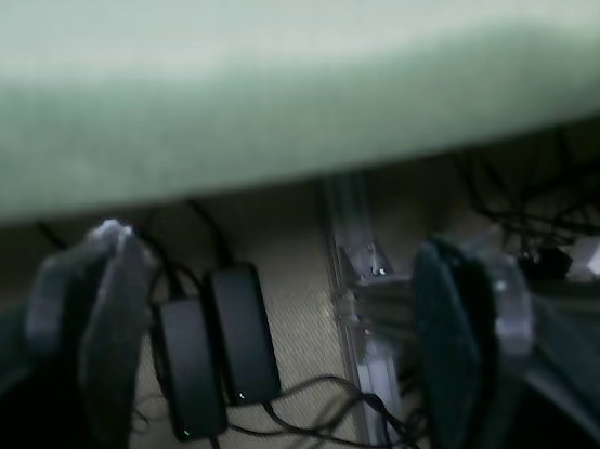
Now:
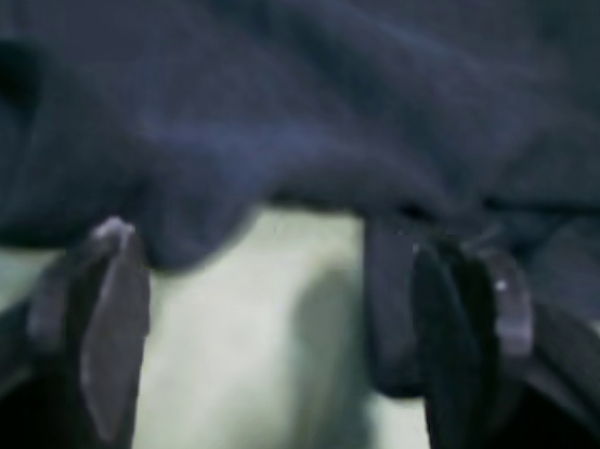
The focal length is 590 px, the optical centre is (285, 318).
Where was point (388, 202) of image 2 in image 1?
out of view
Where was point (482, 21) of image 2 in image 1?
out of view
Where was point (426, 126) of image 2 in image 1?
out of view
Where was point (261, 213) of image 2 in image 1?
out of view
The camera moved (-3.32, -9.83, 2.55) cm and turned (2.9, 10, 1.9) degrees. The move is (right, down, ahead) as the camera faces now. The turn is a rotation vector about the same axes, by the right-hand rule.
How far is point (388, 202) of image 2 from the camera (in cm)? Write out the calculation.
Same point in image 1: out of view, so can't triangulate
Estimated depth ≈ 13.4 cm
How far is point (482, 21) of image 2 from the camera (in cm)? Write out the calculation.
Same point in image 1: out of view, so can't triangulate
Estimated depth ≈ 15.1 cm
